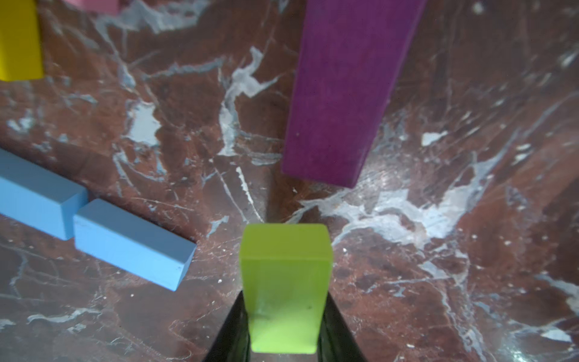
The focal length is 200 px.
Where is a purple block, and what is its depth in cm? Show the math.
Position in the image: (341, 93)
Edges: (295, 79), (390, 94)
Size in pixels = sqrt((390 - 295)^2 + (94 - 79)^2) = 96 px
Physical size: about 2.8 cm
Depth = focal length * physical size / size in pixels = 200 * 2.8 / 96 = 5.8 cm
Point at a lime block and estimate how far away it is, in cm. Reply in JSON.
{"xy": [285, 269], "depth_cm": 6.4}
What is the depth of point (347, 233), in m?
0.104
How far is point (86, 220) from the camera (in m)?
0.103
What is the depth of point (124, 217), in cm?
11.1
